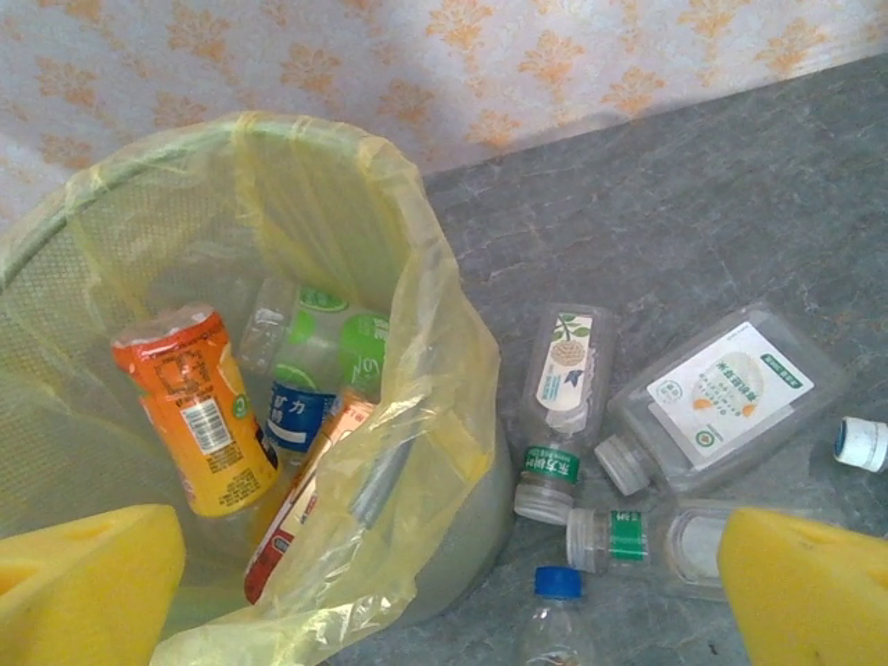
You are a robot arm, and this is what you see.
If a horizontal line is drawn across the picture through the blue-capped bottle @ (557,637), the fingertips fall above it.
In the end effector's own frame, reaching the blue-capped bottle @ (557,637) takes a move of 0.067 meters to the right, 0.250 meters down and 0.150 meters forward.
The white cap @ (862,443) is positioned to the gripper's right.
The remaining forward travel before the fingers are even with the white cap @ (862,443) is 0.201 meters.
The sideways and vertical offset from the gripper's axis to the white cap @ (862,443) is 0.256 meters to the right and 0.138 meters down.
